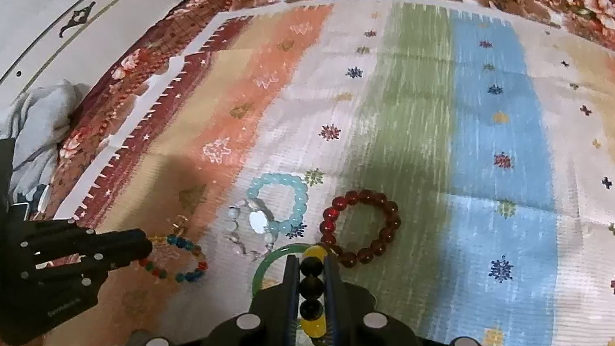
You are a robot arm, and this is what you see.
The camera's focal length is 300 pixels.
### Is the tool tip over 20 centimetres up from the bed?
No

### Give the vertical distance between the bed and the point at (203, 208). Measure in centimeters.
0.0 centimetres

